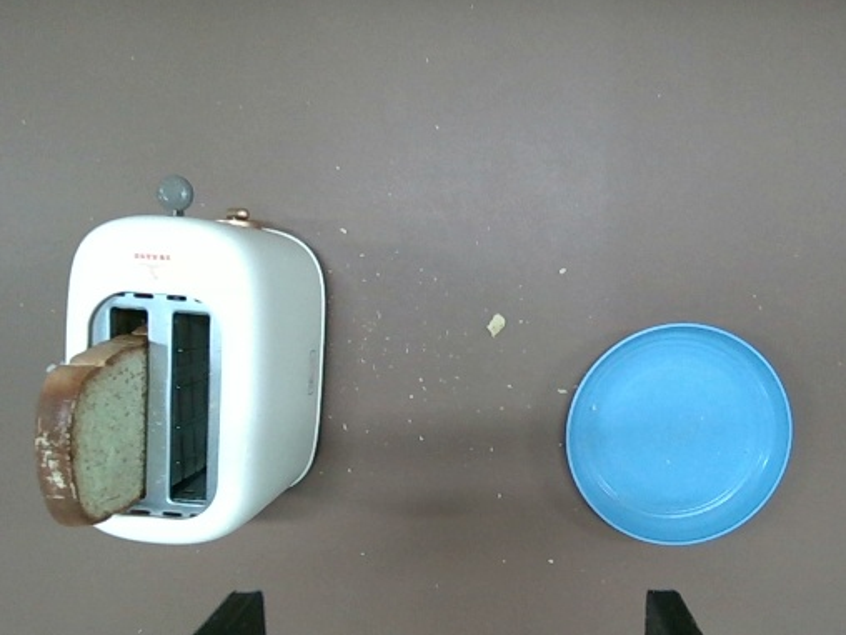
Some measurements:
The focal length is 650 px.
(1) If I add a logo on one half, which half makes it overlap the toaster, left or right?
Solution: left
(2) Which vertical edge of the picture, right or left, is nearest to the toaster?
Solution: left
